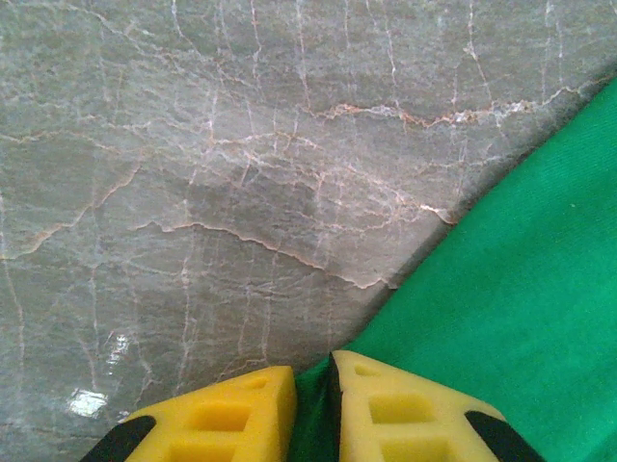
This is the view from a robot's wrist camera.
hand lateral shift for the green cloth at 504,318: 4.8 cm to the right.
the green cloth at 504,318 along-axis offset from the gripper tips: 0.6 cm.
